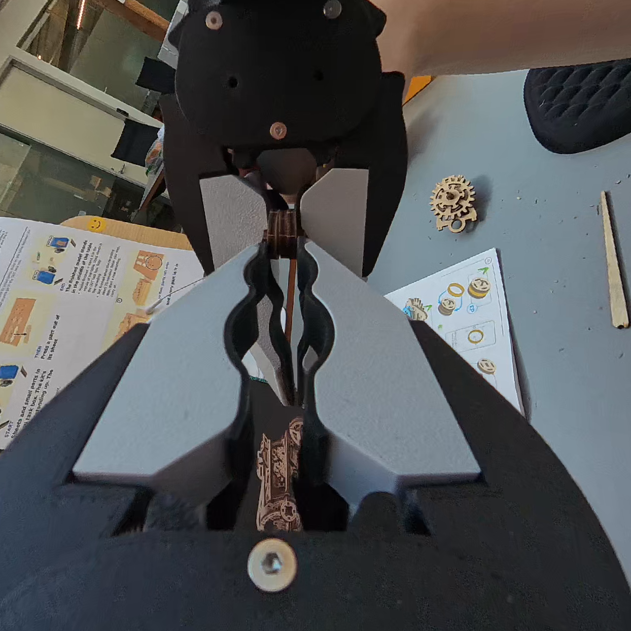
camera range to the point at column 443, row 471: 68 mm
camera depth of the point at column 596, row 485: 275 mm
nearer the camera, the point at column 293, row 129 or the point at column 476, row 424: The point at column 476, row 424
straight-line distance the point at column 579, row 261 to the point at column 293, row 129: 269 mm
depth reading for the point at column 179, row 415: 74 mm
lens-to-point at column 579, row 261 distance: 316 mm
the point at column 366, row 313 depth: 100 mm
